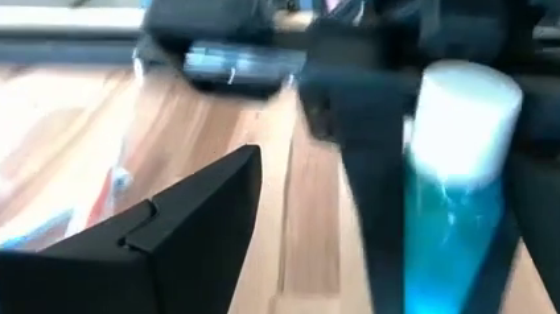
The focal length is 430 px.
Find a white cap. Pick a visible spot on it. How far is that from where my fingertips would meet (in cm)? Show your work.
Where the fingertips would meet: at (384, 173), depth ≈ 11.0 cm
White cap: at (465, 125), depth ≈ 9.6 cm
Ahead = object depth − fingertip depth = 9.6 − 11.0 = -1.4 cm
Right of the fingertips ≈ 1.7 cm
Down from the fingertips ≈ -1.3 cm
Distance = √(ahead² + right² + down²) = √((-1.4)² + 1.7² + (-1.3)²) = 2.6 cm
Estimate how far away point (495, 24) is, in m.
0.117
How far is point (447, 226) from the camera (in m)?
0.104
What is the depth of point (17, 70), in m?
0.511
